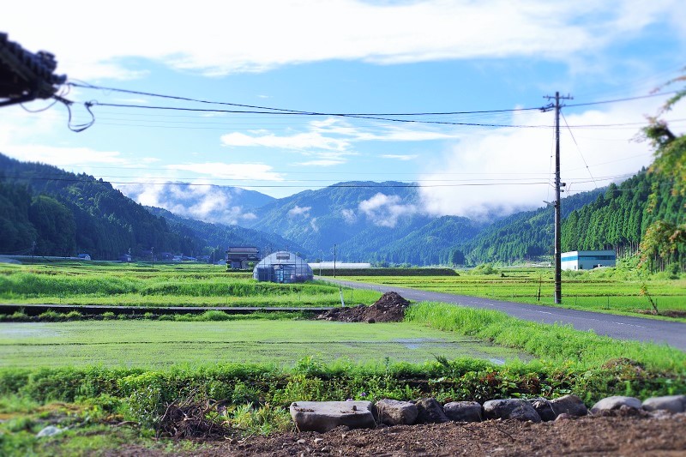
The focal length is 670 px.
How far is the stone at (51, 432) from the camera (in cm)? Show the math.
Opposite edges: (37, 433), (64, 431)
Actual span ≈ 28.1 cm
Span in the image = √((64 - 37)² + (433 - 431)²) = 27 px
Depth = focal length × actual span / span in the image = 670 × 28.1 / 27 = 697.3 cm
